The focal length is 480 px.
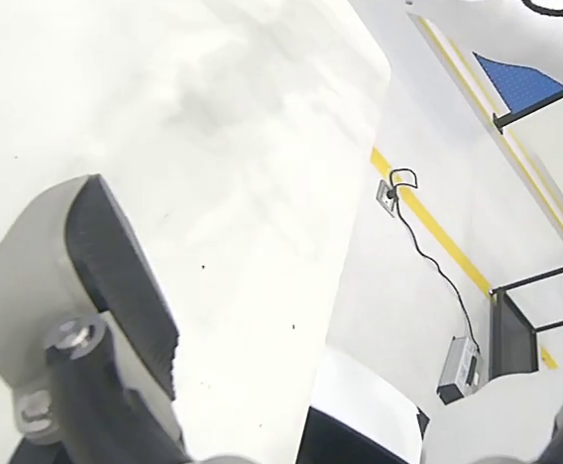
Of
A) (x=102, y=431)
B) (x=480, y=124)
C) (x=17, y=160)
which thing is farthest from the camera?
(x=480, y=124)

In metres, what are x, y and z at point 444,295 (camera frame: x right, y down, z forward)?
(0.693, 0.278, 1.975)

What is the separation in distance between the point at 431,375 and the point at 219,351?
157.4 centimetres

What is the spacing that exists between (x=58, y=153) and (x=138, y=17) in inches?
5.04

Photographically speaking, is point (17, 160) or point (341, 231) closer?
point (17, 160)

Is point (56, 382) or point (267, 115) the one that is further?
point (267, 115)

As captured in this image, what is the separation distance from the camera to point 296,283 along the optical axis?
0.385 m

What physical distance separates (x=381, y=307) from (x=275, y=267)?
132.8 centimetres

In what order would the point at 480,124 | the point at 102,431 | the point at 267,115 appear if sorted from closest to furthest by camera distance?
1. the point at 102,431
2. the point at 267,115
3. the point at 480,124

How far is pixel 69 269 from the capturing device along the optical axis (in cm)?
9.6

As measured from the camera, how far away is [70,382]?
82 mm

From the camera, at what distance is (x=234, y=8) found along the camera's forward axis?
1.406 feet

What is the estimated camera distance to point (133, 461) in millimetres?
76

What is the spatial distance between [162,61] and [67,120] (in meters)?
0.093

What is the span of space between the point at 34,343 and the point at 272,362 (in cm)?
26.1

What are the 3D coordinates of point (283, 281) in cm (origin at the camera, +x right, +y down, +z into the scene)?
(0.3, 3.7, 37.4)

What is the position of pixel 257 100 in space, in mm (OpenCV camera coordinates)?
(-21, -114, 415)

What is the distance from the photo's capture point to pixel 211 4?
40.7cm

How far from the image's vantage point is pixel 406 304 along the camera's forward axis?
1.746m

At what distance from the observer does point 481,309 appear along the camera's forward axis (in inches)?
84.26

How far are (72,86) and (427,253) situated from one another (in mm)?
1871

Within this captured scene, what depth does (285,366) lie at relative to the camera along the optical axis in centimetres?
35.0

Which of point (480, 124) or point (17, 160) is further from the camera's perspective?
point (480, 124)
